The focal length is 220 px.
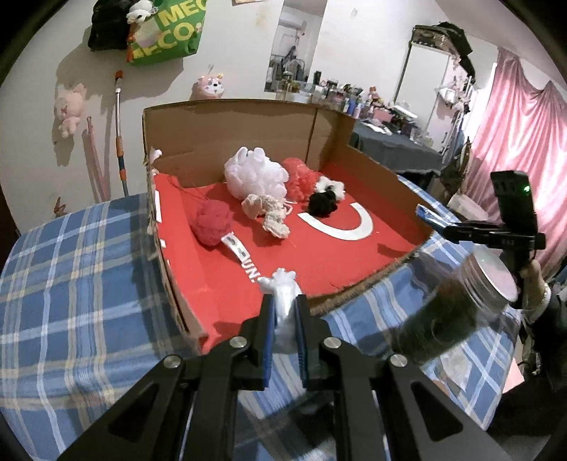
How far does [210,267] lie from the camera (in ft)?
0.699

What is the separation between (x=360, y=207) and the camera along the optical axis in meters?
0.364

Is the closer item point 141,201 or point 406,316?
point 406,316

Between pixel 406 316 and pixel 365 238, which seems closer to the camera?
pixel 406 316

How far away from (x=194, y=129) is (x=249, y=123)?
0.282 feet

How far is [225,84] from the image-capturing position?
0.901m

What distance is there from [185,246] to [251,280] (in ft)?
0.246

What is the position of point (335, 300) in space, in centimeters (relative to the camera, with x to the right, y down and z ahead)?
(4.3, 4.4, 17.2)

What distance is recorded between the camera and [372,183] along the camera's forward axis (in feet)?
1.192

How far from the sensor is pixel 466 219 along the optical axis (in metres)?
1.541

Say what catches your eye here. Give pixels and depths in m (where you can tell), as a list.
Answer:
- dark red pompom (210, 221): 0.223 m
- red knitted ball (301, 177): 0.314 m
- lidded jar (457, 304): 0.120 m
- pink curtain (513, 134)
- white mesh puff (253, 174)
- blue plaid cloth (71, 283)

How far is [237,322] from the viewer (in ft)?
0.574

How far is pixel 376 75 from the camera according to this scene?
1.256m

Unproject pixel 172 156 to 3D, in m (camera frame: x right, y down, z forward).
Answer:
(-0.158, -0.126, 0.258)

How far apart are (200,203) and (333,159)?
0.946 feet

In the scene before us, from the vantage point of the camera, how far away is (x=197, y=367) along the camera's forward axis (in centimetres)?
6.8

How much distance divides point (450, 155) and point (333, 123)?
7.274 ft

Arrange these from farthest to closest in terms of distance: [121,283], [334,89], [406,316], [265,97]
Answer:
1. [265,97]
2. [334,89]
3. [406,316]
4. [121,283]
